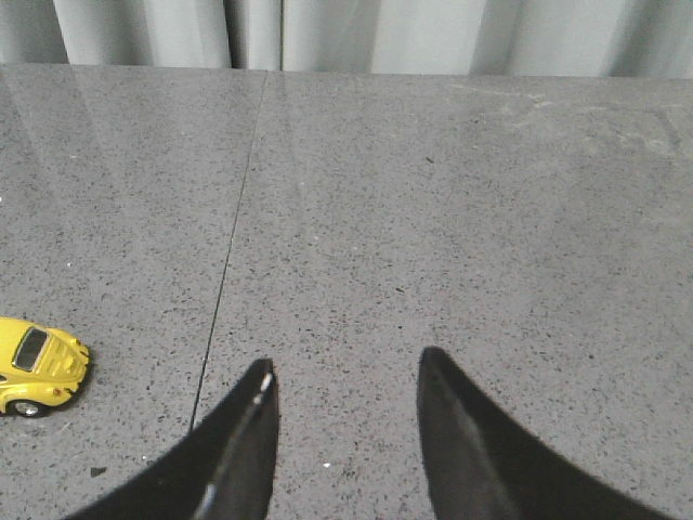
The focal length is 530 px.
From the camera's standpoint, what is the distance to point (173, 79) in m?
0.609

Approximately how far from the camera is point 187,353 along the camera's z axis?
1.069 feet

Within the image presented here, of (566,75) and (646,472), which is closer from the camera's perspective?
(646,472)

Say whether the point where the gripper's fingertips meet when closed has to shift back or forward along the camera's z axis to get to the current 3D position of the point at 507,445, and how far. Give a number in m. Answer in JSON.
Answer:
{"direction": "back", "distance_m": 0.041}

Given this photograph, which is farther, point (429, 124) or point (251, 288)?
point (429, 124)

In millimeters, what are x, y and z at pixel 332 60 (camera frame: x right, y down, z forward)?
(-13, -229, 655)

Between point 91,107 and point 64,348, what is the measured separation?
1.106 ft

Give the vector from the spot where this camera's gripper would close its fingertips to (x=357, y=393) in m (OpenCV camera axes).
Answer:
(0.005, 0.052, 0.192)

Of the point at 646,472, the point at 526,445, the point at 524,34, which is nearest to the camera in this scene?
the point at 526,445

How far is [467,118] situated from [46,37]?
0.510m

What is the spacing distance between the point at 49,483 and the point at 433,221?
12.12 inches

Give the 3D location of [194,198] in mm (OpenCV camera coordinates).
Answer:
(-124, -40, 444)

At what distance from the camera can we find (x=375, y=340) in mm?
338

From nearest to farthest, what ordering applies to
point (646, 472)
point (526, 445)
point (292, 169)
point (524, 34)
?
point (526, 445) < point (646, 472) < point (292, 169) < point (524, 34)

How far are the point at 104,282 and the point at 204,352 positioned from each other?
0.098m

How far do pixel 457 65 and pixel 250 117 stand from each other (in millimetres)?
271

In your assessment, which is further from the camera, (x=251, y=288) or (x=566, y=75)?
(x=566, y=75)

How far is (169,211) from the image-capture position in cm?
42.9

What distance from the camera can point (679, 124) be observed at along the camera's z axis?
0.574m

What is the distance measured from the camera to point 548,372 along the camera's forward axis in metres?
0.325

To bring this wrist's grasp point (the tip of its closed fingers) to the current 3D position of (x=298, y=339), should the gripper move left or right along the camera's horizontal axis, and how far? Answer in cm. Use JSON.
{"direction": "left", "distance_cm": 3.1}

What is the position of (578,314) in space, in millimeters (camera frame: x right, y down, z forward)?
(159, 45, 362)

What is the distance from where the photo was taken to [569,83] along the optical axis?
641 millimetres

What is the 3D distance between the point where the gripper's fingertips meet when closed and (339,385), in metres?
0.202

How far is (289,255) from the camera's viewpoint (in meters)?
0.395

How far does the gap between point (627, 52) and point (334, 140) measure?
16.22 inches

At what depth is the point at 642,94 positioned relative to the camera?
0.626 meters
